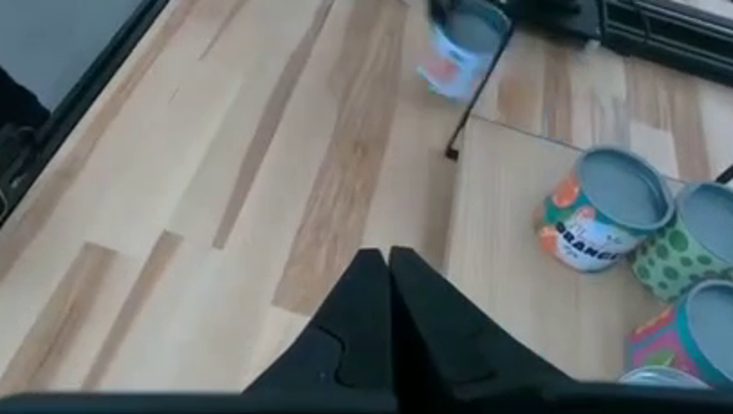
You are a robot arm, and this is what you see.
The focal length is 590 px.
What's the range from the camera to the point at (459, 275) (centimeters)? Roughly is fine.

38cm.

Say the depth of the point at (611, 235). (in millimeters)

373mm.

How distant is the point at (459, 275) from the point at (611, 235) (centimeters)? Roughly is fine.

10cm.

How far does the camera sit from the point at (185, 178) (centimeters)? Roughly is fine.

43cm.

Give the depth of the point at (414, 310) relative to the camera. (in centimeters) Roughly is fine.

8cm.

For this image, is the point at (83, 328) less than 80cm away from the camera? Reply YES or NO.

YES.

